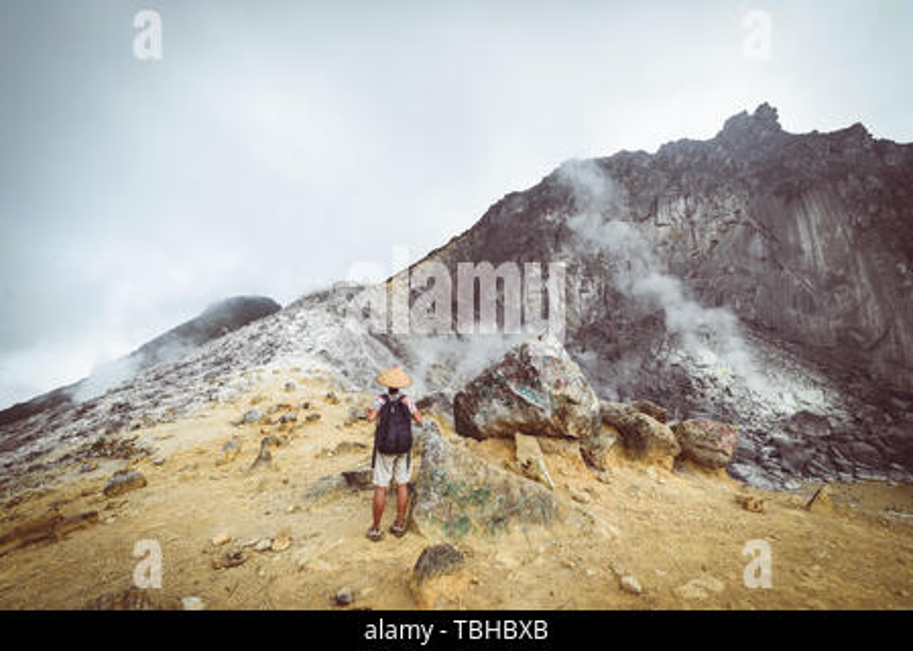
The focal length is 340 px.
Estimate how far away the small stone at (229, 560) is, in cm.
363.2
